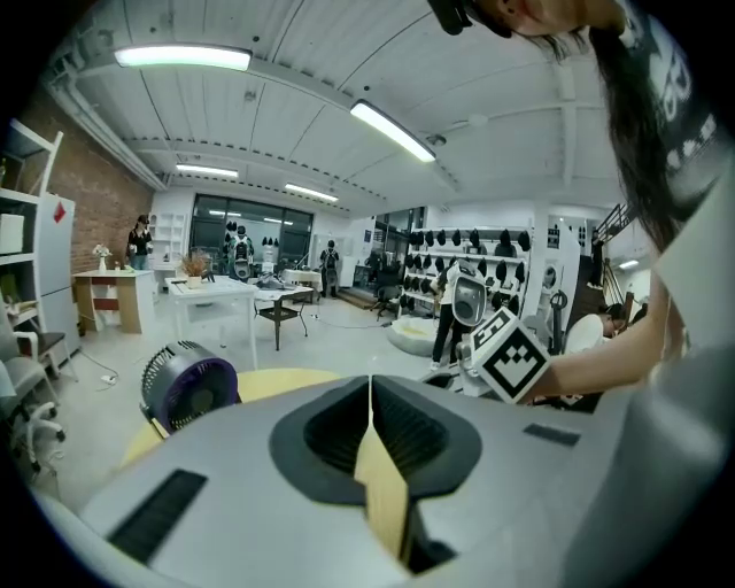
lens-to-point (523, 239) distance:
1.68 m.
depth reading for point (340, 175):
3.18 m.
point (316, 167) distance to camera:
2.87 m.
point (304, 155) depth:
2.46 m.
